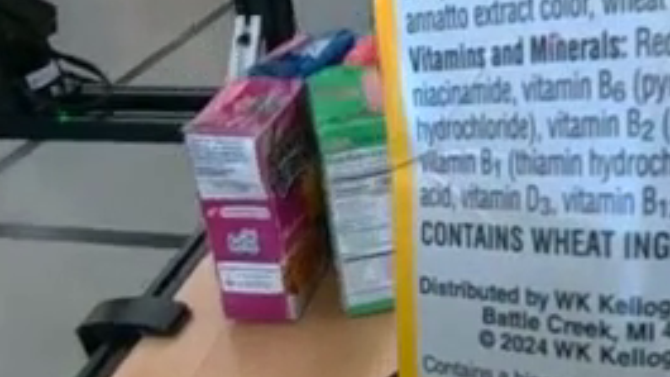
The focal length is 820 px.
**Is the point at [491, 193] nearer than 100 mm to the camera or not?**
Yes

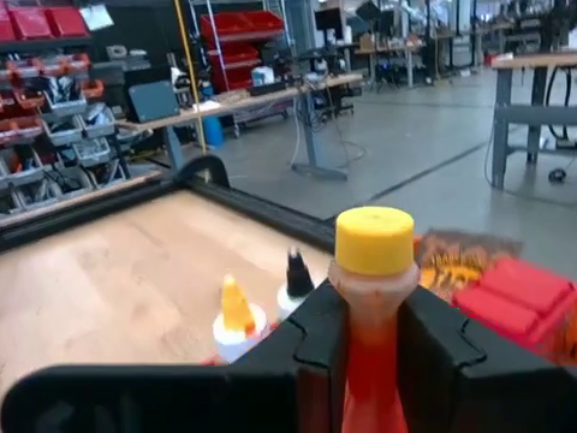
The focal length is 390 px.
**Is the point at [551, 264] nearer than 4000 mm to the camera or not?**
Yes

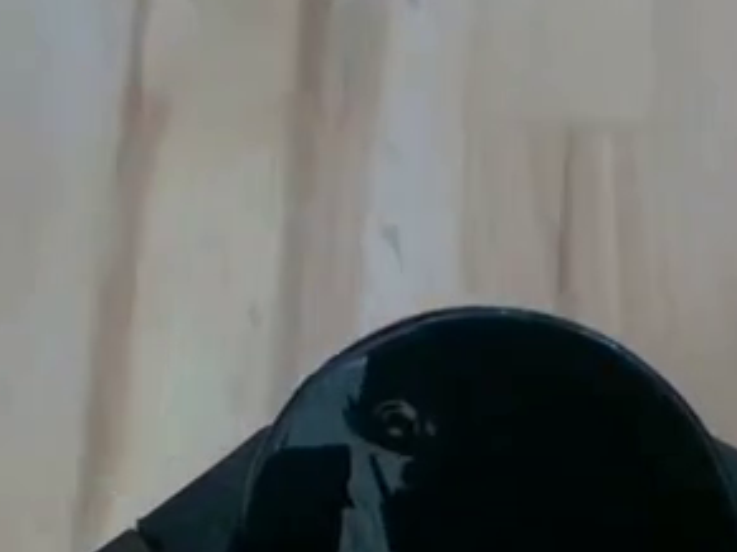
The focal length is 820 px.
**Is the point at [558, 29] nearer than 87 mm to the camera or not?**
No

